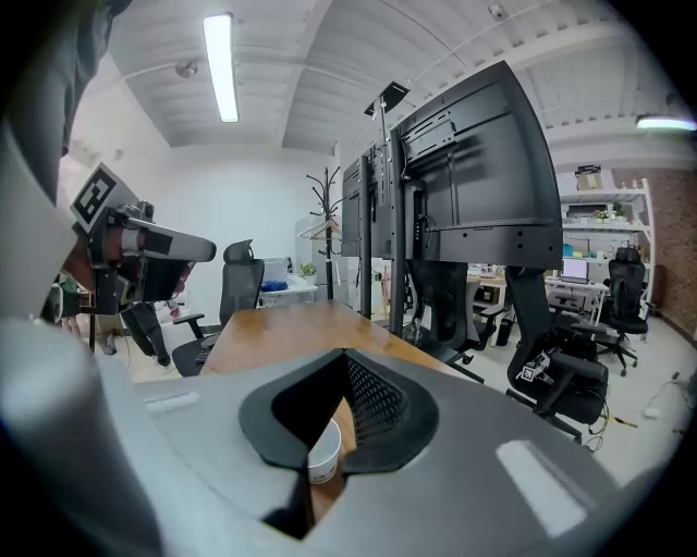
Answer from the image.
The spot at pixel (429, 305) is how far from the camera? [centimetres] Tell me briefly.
The spot at pixel (429, 305) sits about 100.9 centimeters away.
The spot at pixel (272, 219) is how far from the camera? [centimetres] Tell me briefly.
About 219.6 centimeters.
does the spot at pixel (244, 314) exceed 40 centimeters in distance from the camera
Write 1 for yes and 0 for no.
1
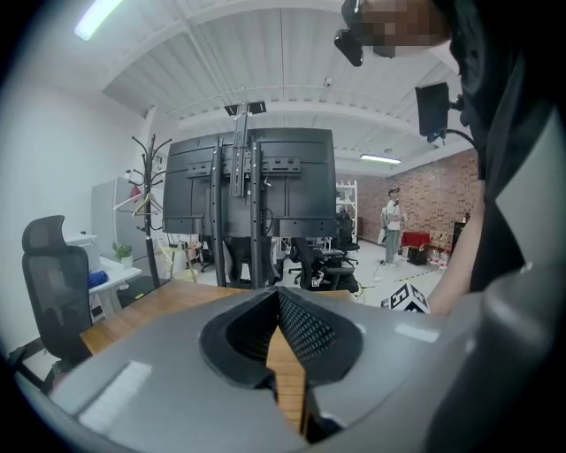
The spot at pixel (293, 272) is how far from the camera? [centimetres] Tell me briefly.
The spot at pixel (293, 272) sits about 254.4 centimeters away.
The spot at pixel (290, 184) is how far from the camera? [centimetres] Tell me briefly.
About 72.2 centimeters.
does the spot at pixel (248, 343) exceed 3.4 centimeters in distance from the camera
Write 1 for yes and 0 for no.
1
